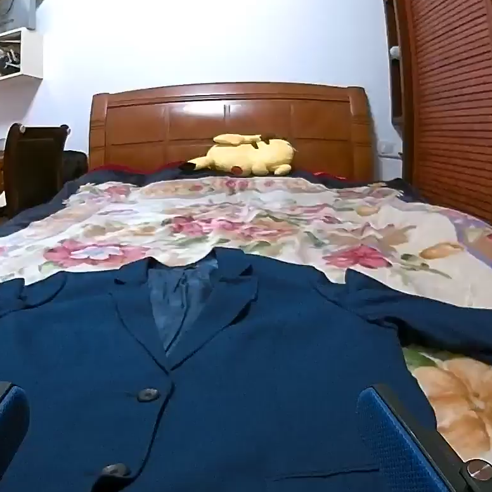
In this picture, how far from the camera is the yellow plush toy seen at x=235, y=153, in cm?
The depth is 160.9 cm.

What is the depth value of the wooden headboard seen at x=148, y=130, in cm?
Looks like 182.5 cm.

